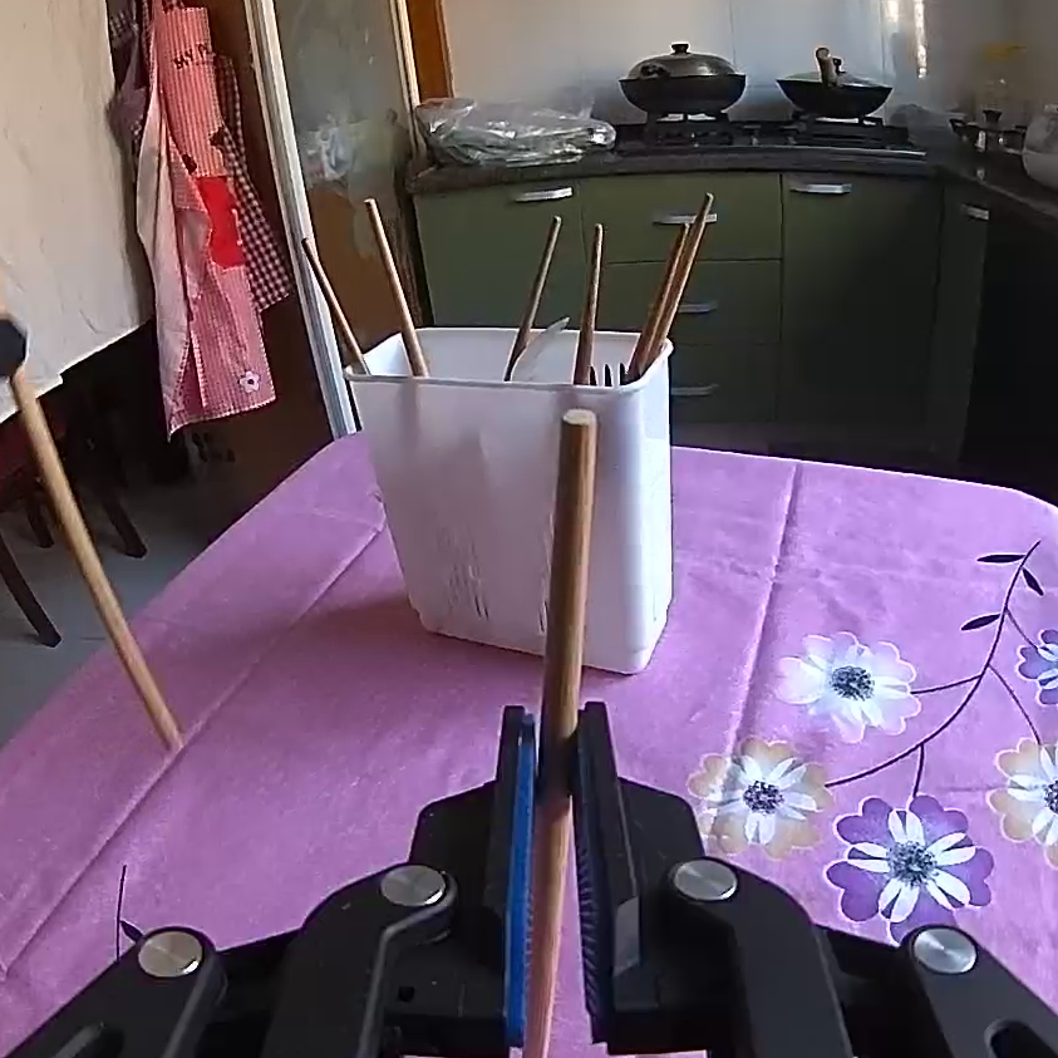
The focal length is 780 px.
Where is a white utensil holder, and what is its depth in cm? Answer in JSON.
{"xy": [459, 443], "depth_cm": 33.6}
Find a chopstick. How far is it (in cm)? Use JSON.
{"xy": [418, 364], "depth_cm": 35.5}
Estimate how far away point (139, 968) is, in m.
0.061
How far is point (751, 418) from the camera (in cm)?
193.8
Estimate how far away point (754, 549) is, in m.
0.460
